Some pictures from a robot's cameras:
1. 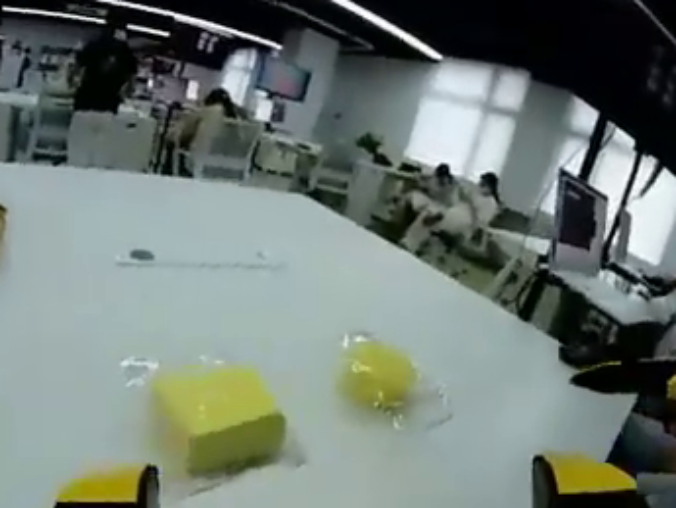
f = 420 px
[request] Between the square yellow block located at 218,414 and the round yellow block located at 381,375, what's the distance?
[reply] roughly 0.18 m
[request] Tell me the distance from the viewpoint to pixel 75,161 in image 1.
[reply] roughly 2.39 m
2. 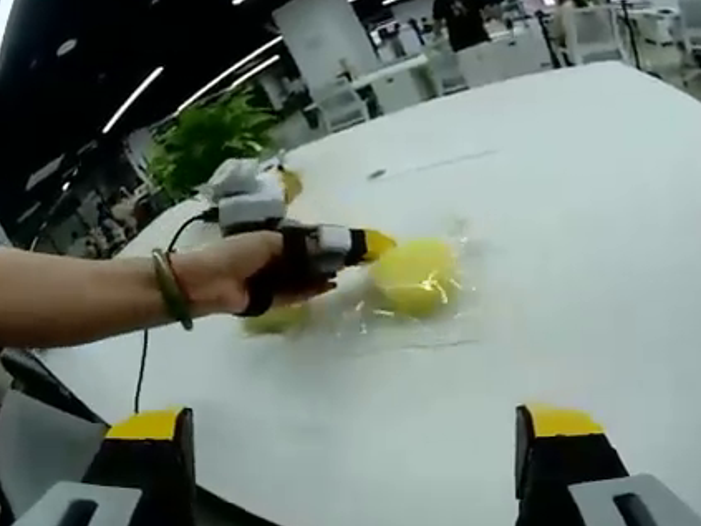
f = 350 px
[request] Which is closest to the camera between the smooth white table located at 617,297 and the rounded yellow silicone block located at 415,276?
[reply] the smooth white table
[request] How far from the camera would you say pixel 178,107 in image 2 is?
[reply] roughly 4.83 m
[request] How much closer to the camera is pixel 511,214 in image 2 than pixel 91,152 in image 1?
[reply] 2.03 m
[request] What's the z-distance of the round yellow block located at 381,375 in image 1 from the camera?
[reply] roughly 0.40 m
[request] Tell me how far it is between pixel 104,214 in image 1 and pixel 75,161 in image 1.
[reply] roughly 2.26 m
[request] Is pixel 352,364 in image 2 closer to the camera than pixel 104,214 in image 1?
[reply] yes
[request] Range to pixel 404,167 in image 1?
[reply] roughly 5.32 m
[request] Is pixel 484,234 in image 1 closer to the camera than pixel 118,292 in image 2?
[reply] no
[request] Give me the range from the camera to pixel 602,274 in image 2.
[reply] roughly 0.25 m
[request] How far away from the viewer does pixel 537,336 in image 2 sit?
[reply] roughly 0.24 m
